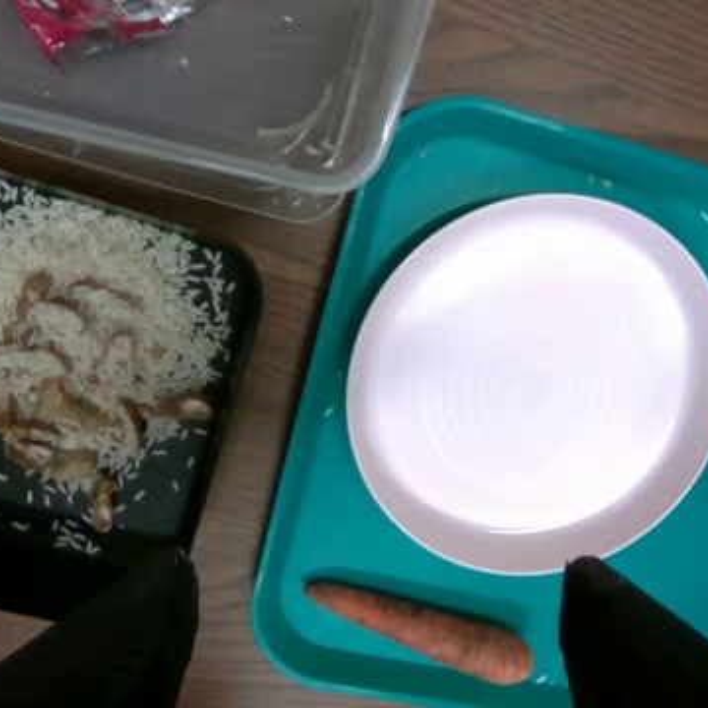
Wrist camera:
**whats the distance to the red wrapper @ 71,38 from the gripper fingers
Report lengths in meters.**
0.22 m

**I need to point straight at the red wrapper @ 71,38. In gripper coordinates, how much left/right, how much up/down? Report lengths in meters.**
left: 0.11 m and up: 0.07 m

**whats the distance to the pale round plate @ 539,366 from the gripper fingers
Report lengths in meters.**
0.23 m

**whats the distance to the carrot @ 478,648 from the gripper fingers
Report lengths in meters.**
0.26 m

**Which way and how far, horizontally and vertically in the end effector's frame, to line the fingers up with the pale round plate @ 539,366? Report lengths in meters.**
right: 0.08 m and down: 0.07 m

